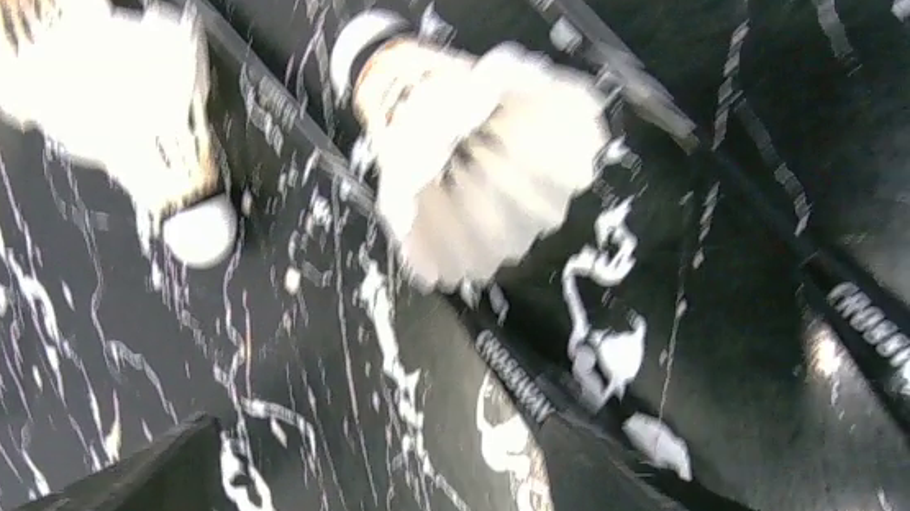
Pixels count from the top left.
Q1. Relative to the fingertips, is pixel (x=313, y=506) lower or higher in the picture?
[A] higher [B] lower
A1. [B] lower

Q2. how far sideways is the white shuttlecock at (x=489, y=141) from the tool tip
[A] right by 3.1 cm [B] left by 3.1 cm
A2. [A] right by 3.1 cm

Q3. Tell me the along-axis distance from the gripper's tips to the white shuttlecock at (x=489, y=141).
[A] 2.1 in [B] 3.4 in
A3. [B] 3.4 in

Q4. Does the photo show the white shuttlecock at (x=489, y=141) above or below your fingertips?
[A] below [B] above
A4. [B] above

